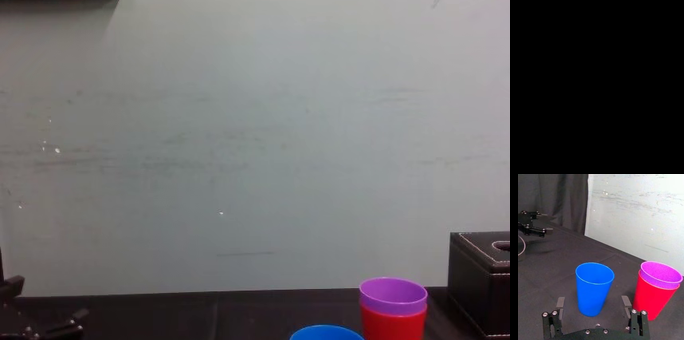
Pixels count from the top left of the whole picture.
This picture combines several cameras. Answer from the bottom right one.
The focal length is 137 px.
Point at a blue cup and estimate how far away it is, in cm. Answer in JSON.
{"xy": [594, 288], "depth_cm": 20.6}
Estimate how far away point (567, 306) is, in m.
0.260
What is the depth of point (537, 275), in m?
0.339
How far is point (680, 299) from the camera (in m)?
0.306
